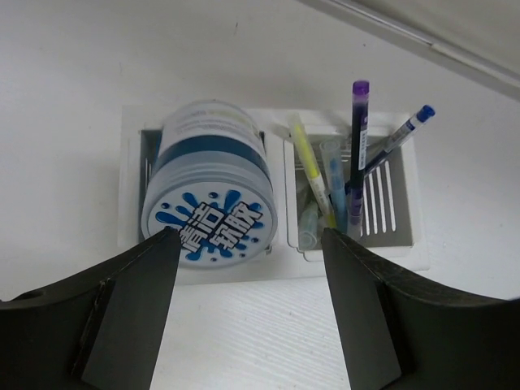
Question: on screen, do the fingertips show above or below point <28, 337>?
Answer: In the image, the fingertips are above point <28, 337>.

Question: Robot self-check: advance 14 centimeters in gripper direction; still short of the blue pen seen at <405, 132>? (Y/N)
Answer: N.

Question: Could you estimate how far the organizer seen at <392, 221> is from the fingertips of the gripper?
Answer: Distance is 4.2 inches.

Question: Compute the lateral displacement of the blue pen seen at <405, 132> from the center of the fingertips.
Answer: About 3.8 inches right, I think.

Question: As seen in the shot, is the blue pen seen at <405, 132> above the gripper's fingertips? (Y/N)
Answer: Y.

